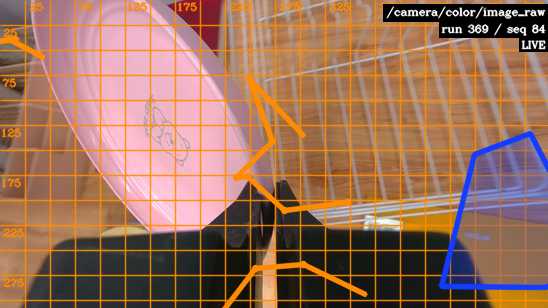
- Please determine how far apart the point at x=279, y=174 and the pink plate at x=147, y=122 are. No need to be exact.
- 234 millimetres.
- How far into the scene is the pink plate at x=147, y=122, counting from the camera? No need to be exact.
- 199 millimetres.
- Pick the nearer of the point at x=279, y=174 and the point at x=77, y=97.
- The point at x=77, y=97.
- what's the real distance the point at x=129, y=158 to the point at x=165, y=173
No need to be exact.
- 42 millimetres.
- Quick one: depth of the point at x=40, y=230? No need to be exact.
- 530 millimetres.
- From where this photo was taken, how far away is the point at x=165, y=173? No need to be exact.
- 218 millimetres.
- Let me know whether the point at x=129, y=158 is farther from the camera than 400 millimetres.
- No.
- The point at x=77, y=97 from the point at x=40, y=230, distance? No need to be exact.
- 472 millimetres.
